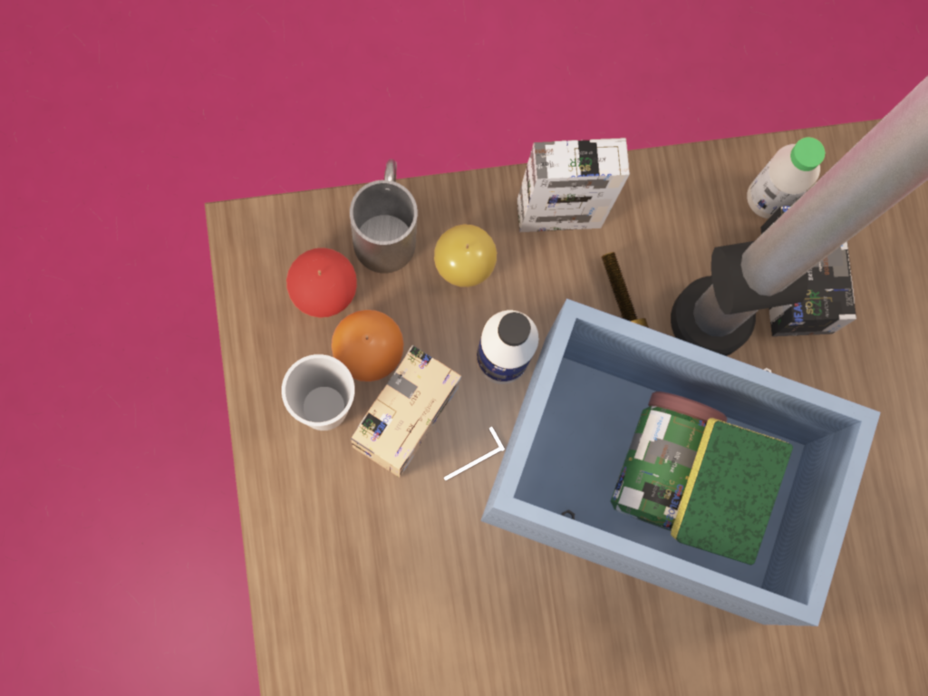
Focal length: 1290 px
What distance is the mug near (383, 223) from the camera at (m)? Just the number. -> 1.34
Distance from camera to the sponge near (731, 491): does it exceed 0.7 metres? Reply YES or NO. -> YES
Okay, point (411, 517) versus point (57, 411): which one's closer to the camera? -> point (411, 517)
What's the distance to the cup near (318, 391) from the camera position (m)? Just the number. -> 1.30
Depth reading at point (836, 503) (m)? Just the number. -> 1.14
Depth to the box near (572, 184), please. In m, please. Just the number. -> 1.21
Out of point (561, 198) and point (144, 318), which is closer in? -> point (561, 198)
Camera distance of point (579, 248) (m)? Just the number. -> 1.35
